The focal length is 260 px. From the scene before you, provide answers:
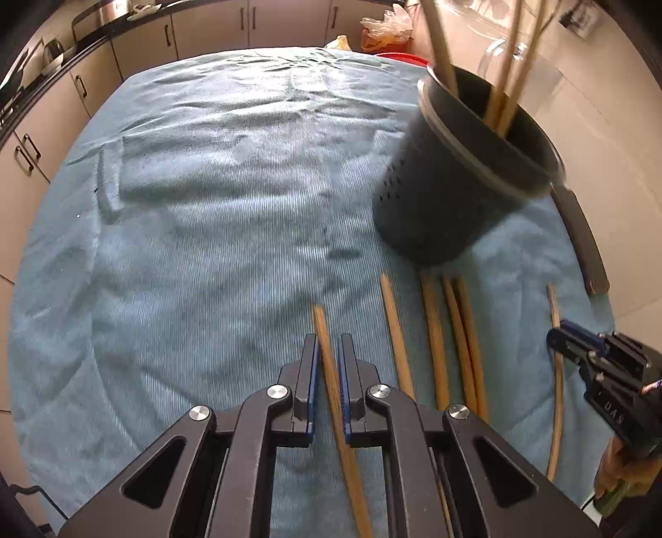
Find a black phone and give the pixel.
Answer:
(579, 236)

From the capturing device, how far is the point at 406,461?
45 mm

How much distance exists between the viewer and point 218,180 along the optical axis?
15.9 cm

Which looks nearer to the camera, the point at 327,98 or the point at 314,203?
the point at 314,203

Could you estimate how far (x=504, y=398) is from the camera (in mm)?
131

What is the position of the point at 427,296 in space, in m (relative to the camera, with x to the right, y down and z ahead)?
(0.060, 0.013, 0.148)

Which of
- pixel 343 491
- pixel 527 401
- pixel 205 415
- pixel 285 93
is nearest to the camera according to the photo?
pixel 205 415

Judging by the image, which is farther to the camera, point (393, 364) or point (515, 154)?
point (393, 364)

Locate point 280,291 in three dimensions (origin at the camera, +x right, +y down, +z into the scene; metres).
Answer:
(-0.027, 0.009, 0.138)

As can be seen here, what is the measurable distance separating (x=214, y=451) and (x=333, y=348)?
3.42 inches

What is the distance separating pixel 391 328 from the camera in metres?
0.138

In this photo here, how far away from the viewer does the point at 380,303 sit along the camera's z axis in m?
0.145

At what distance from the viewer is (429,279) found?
155 millimetres

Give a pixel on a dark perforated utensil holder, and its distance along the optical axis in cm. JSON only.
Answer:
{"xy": [451, 182], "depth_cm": 9.6}

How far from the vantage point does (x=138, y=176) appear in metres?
0.152

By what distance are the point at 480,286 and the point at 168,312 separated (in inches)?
8.07

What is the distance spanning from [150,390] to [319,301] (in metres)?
0.112

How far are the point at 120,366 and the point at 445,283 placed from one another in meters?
0.211

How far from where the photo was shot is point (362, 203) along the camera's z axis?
169 millimetres
